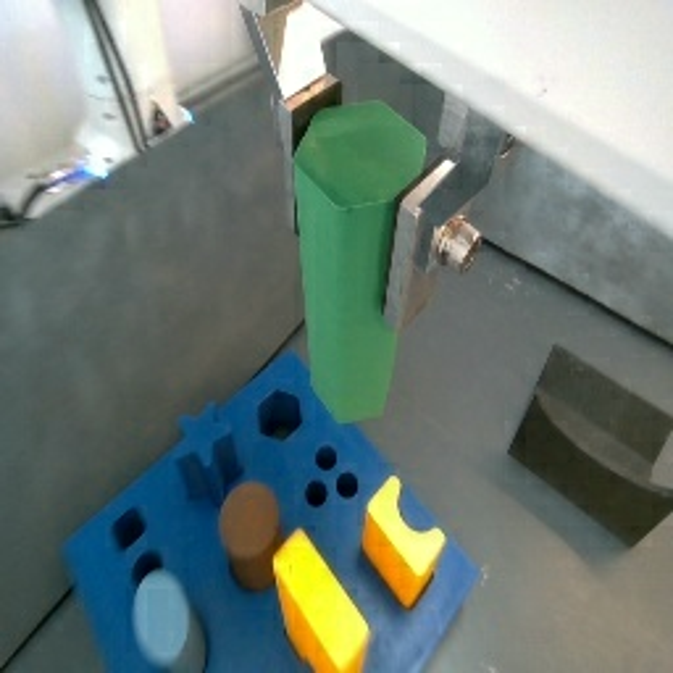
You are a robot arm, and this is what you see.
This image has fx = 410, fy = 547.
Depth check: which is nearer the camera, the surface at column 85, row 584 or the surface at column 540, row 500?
surface at column 85, row 584
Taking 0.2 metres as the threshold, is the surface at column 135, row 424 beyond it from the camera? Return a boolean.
True
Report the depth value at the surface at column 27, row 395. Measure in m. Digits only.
0.328
